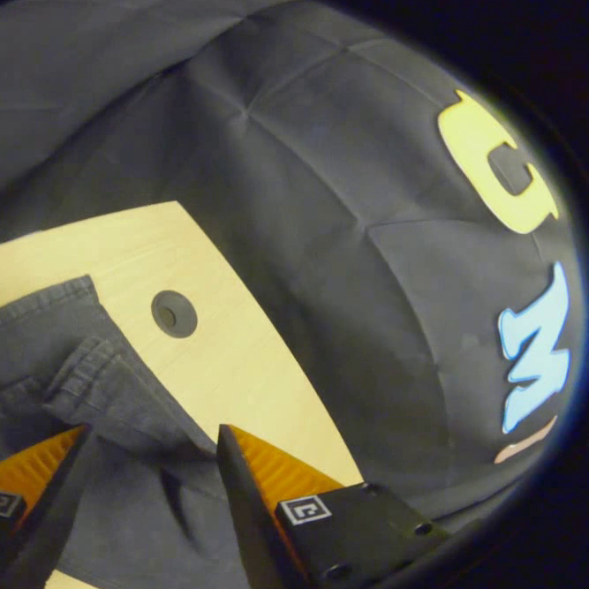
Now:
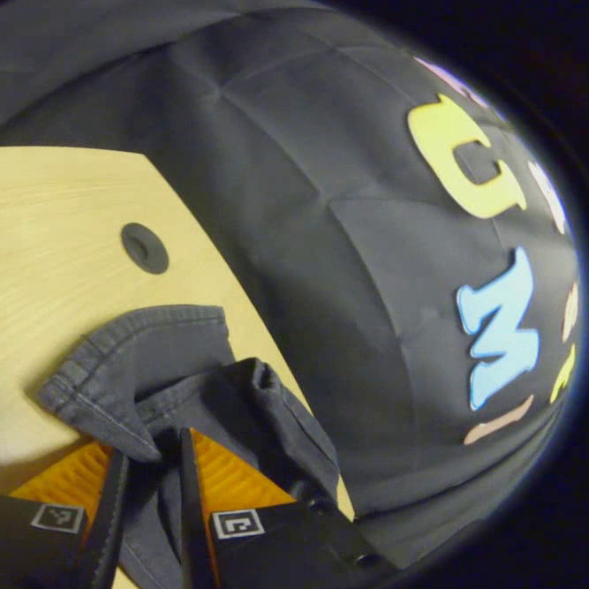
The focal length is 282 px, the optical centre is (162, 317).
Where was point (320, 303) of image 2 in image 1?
[360, 333]
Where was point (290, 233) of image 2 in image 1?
[329, 264]
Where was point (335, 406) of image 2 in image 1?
[374, 431]
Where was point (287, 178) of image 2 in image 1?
[322, 206]
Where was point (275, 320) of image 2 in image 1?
[318, 350]
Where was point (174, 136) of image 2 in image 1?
[208, 166]
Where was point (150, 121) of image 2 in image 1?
[183, 150]
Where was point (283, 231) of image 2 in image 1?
[323, 263]
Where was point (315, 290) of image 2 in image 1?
[355, 320]
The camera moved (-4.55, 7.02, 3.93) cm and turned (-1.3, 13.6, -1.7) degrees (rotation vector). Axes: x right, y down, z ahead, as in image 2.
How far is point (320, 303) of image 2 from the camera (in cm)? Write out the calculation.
In image 1: (360, 333)
Lens distortion: too large to triangulate
Estimated depth ≈ 52.3 cm
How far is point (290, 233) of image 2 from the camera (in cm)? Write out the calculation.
In image 1: (329, 264)
Lens distortion: too large to triangulate
Estimated depth ≈ 51.2 cm
